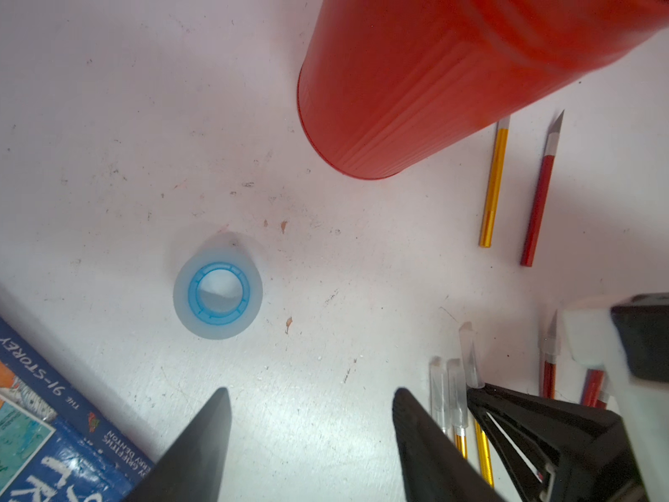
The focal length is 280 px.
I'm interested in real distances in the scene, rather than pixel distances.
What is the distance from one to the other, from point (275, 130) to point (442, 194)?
5.38 inches

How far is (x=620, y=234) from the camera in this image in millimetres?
294

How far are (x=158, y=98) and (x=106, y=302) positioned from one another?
0.394 ft

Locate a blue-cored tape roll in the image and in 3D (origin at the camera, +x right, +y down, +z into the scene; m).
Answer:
(218, 295), at (-0.075, 0.026, 0.173)

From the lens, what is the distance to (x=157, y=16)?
0.165 meters

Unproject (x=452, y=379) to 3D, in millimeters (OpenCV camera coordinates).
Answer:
(91, 94, 230)

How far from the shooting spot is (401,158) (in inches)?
6.43

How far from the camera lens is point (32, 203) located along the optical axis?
143 mm

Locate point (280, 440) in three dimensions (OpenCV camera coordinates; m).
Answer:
(-0.037, 0.119, 0.187)

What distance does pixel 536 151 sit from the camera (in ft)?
0.859

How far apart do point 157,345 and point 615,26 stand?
223 mm

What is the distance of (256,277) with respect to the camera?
0.561 ft

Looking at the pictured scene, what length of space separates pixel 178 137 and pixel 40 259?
10.1 centimetres

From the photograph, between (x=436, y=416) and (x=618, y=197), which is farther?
(x=618, y=197)

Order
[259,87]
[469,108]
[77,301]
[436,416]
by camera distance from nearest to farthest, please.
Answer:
[469,108] → [77,301] → [259,87] → [436,416]

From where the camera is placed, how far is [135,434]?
0.159m

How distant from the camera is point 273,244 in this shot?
18.7cm

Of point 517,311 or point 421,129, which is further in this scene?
point 517,311
